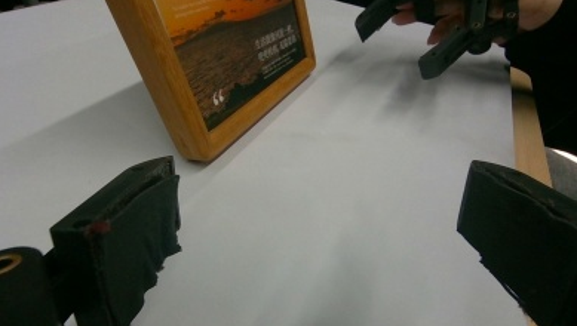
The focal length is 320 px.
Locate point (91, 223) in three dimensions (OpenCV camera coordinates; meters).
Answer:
(-0.038, 0.012, 0.061)

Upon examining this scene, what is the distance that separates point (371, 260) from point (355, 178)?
0.060m

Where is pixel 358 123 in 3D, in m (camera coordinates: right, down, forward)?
(0.057, -0.032, 0.262)

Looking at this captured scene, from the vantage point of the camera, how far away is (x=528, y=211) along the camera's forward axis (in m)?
0.069

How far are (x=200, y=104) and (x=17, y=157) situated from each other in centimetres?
11.3

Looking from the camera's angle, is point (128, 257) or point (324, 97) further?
point (324, 97)

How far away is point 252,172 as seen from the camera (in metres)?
0.204

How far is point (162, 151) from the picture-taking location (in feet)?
0.685

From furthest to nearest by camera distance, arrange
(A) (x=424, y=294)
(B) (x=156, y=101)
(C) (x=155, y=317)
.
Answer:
(B) (x=156, y=101) > (A) (x=424, y=294) > (C) (x=155, y=317)

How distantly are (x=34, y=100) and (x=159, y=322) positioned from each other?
0.199 m

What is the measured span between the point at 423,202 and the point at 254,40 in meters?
0.159

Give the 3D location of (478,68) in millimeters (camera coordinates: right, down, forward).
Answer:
(226, -112, 381)

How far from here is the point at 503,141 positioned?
0.268 metres

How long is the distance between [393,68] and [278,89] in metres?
0.162

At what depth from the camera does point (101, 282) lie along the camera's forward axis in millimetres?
62

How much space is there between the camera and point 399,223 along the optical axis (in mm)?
188

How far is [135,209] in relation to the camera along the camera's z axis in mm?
73

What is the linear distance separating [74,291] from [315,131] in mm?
200

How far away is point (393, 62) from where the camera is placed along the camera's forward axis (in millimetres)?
362

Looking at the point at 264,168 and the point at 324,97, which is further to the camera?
the point at 324,97

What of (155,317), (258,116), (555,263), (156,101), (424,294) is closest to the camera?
(555,263)

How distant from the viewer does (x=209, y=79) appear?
19.5 cm

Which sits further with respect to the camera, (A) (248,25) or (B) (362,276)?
(A) (248,25)
